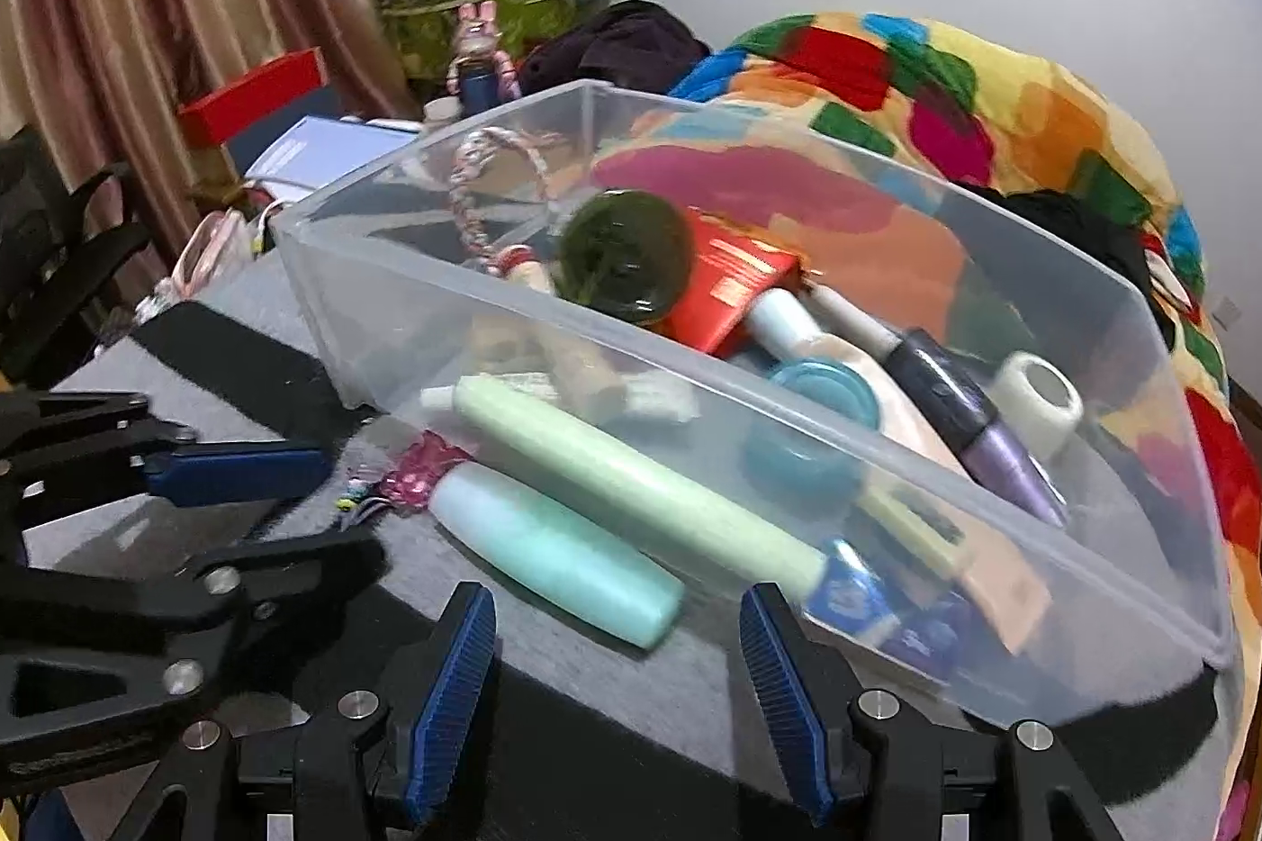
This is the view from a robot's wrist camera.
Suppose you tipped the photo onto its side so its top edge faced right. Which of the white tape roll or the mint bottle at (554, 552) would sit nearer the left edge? the mint bottle
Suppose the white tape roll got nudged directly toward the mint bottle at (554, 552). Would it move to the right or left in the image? left
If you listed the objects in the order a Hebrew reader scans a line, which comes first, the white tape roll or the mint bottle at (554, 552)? the white tape roll
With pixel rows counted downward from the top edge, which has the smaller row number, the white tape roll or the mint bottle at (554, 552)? the white tape roll
